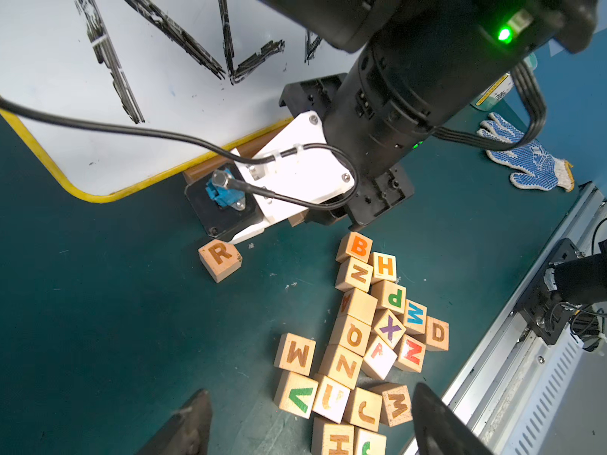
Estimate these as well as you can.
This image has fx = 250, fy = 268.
At what distance from the camera does the point at [79, 229] appear? around 24.2 centimetres
Quick one: the point at [307, 150] nearer the lens than the point at [106, 350]? Reply YES or NO. YES
How far into the scene is the point at [49, 33], counting from the camera? around 15.1 centimetres
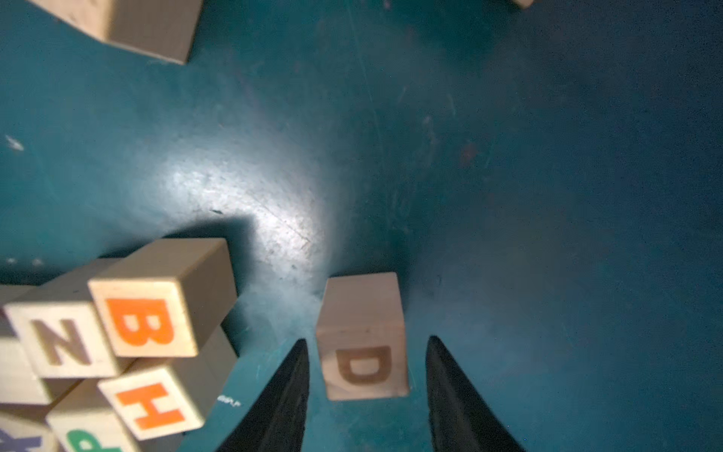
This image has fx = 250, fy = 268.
At what distance from the camera does the point at [224, 290] appear? around 10.2 centimetres
Quick one: the point at [474, 132] nearer the lens than the point at [635, 413]? Reply YES or NO. YES
How far into the scene is the point at [415, 342], counting from the camera? around 12.0 centimetres
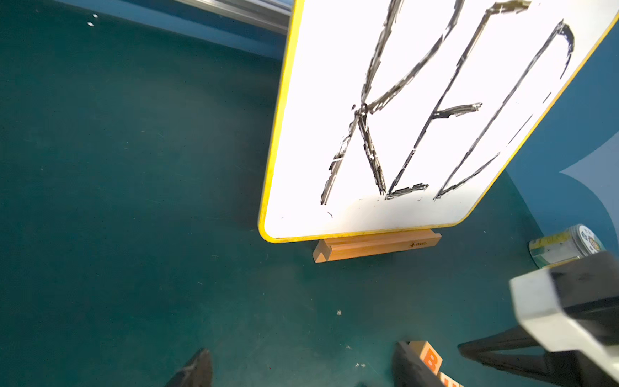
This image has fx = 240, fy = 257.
At what distance from the camera does the point at [390, 305] appear? around 32.5 centimetres
Quick one: the point at [439, 287] nearer the lens than the point at [225, 374]? Reply YES or NO. NO
How far into the scene is the point at [299, 98], counting from the camera? around 17.8 centimetres
